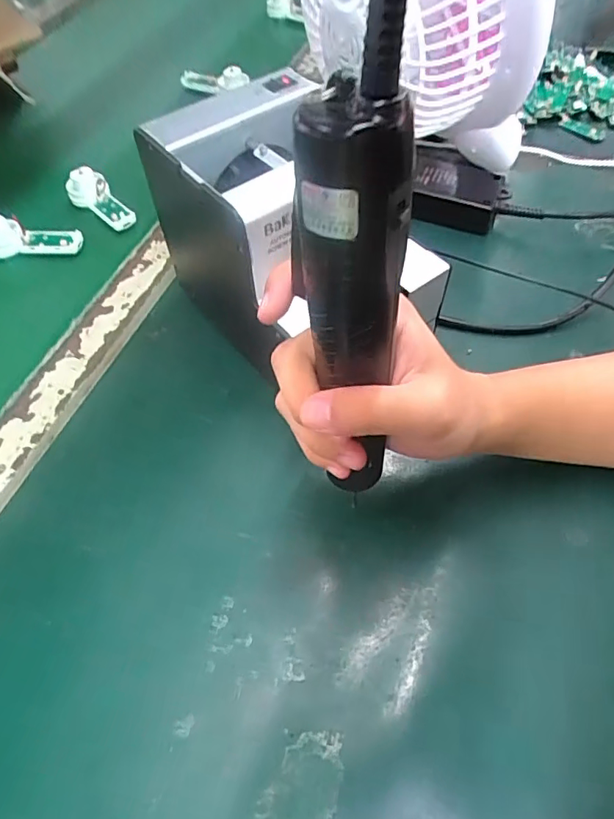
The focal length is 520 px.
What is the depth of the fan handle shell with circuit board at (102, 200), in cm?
50.8
